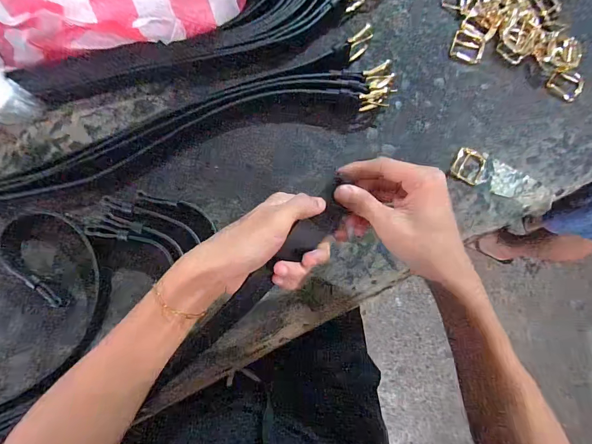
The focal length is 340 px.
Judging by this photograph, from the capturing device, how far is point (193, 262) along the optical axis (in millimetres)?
264

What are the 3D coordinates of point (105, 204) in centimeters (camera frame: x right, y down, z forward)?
(-21.8, -2.0, 39.2)

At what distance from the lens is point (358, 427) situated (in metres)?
0.403

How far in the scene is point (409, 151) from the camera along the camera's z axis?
1.462 feet

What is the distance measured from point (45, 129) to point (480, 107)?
0.564m

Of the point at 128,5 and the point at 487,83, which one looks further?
the point at 487,83

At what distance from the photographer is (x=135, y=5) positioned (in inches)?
15.74

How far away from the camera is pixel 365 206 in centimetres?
28.7

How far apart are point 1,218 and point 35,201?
0.155 feet

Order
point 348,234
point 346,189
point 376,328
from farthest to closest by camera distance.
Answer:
point 376,328, point 348,234, point 346,189

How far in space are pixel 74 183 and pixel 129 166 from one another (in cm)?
6.7

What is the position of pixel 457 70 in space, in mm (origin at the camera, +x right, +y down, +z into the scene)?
(220, -206, 467)

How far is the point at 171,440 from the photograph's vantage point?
13.85 inches

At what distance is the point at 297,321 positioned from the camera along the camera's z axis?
40.1 centimetres

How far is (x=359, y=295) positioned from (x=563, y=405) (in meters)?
1.451

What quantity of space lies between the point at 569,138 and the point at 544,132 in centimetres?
3.1

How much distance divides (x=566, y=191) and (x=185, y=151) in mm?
486

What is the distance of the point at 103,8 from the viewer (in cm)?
39.2

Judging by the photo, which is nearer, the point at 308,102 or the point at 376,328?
the point at 308,102

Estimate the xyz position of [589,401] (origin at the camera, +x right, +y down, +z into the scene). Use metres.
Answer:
(1.044, 0.640, 1.220)

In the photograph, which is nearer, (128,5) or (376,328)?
(128,5)

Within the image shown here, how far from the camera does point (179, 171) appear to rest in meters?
0.413

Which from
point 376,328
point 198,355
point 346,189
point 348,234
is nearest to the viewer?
point 346,189
